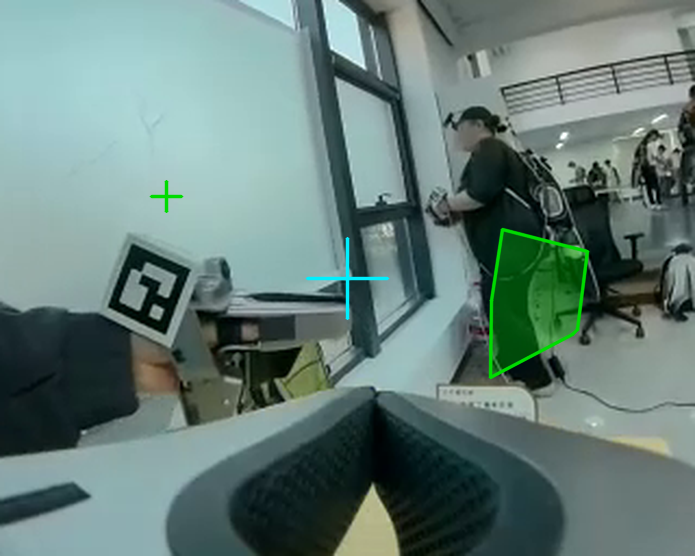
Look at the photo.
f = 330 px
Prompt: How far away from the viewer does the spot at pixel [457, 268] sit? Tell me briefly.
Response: The camera is 2.15 m from the spot at pixel [457, 268].

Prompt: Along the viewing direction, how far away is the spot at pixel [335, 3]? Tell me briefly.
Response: 1.67 m.

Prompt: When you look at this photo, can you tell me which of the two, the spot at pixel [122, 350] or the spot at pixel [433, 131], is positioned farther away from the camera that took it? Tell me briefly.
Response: It's the spot at pixel [433, 131].

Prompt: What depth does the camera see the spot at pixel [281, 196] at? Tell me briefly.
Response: Close to 1.26 m.

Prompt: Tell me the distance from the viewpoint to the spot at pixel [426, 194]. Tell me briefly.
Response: 2.15 m, roughly.

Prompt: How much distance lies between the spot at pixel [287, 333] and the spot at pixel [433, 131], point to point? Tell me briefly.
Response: My estimate is 2.13 m.

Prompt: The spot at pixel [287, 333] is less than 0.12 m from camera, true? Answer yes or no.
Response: No.

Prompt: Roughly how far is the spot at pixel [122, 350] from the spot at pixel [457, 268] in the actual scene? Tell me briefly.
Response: I'd say 2.13 m.

